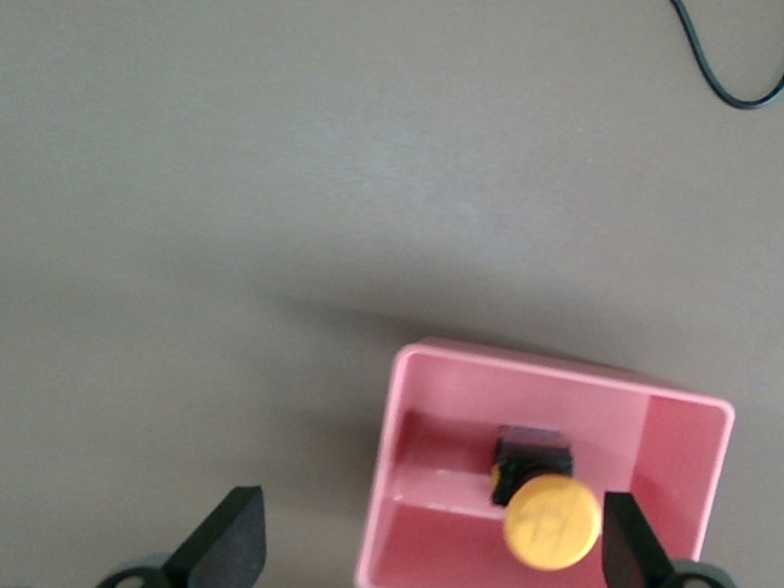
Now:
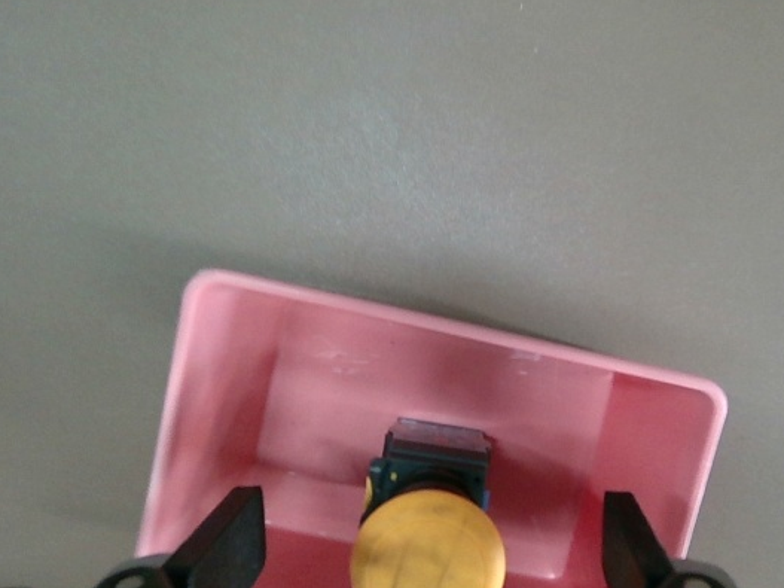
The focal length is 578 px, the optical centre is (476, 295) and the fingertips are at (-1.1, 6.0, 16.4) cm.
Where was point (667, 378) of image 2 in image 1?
[690, 398]
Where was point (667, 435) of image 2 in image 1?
[693, 435]
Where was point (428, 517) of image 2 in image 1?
[554, 491]
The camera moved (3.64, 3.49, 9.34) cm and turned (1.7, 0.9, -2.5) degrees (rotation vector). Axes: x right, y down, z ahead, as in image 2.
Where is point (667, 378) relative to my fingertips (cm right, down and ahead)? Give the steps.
Match in image 1: (690, 398)
Lens distortion: small
With the camera's turn undone = (690, 398) rotated by (-1.7, -0.9, 2.5) degrees = (676, 424)
Parallax in y = 424 - 378 = 46 px
Pixels from centre = 424 - 295 = 129 px
Depth = (focal length × move down - pixels from centre × move ahead) / parallax = (578 × 3.49 - 129 × 9.34) / 46 = (2017.22 - 1204.86) / 46 = 812.36 / 46 = 17.7 cm
Right of the camera = (x - centre x) × depth / focal length = (667 - 476) × 17.7 / 578 = 5.8 cm
Down from the camera = (y - centre y) × depth / focal length = (378 - 295) × 17.7 / 578 = 2.5 cm
Offset = (right, down, depth) - fingertips = (5.8, 2.5, 17.7) - (-1.1, 6.0, 16.4) = (6.9, -3.5, 1.3) cm
If I closed now, would that point be between the fingertips? no
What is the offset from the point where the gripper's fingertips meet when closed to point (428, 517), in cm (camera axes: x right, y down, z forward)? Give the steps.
Match in image 1: (554, 491)
Lens distortion: small
With the camera's turn undone = (554, 491) rotated by (-1.7, -0.9, 2.5) degrees = (536, 513)
Parallax in x = 536 - 428 = 108 px
Pixels from centre = 536 - 476 = 60 px
Depth = (focal length × move right - pixels from centre × move ahead) / parallax = (578 × 3.64 - 60 × 9.34) / 108 = (2103.92 - 560.4) / 108 = 1543.52 / 108 = 14.3 cm
Right of the camera = (x - centre x) × depth / focal length = (428 - 476) × 14.3 / 578 = -1.2 cm
Down from the camera = (y - centre y) × depth / focal length = (517 - 295) × 14.3 / 578 = 5.5 cm
Offset = (right, down, depth) - fingertips = (-1.2, 5.5, 14.3) - (-1.1, 6.0, 16.4) = (-0.1, -0.5, -2.1) cm
If I closed now, would that point be between the fingertips? yes
